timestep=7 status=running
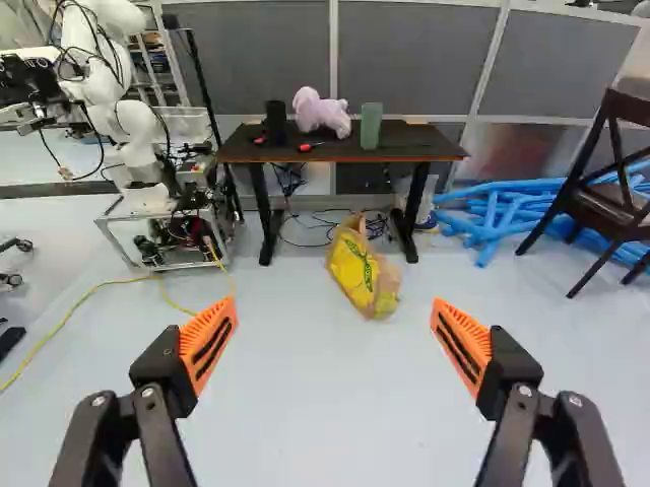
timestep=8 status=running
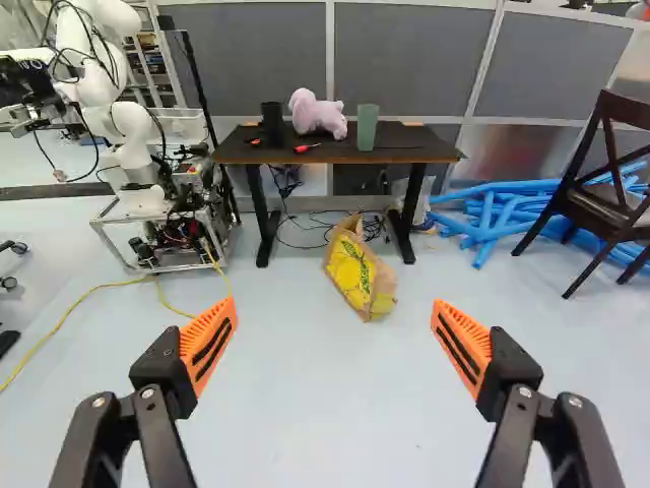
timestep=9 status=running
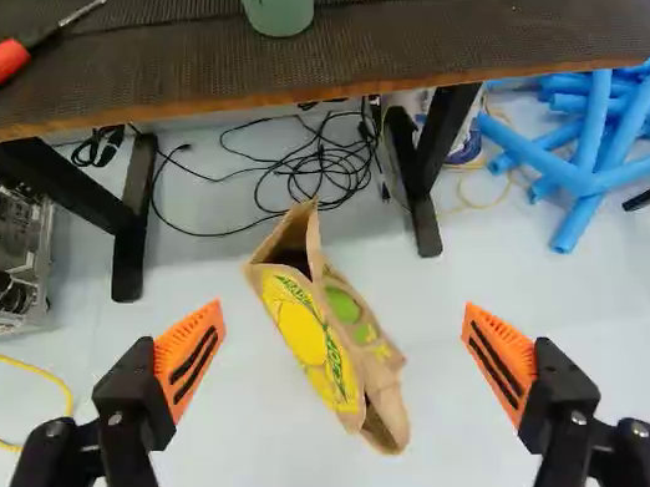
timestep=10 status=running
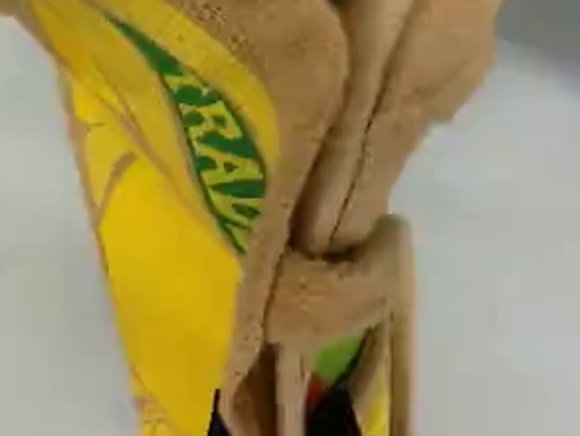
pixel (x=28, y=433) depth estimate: 373 millimeters
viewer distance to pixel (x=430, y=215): 409 millimeters
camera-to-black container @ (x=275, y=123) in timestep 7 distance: 1025 millimeters
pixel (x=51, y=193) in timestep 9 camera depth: 657 millimeters
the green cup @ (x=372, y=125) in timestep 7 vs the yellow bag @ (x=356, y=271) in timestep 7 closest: the green cup
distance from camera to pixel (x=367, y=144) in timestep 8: 1044 millimeters
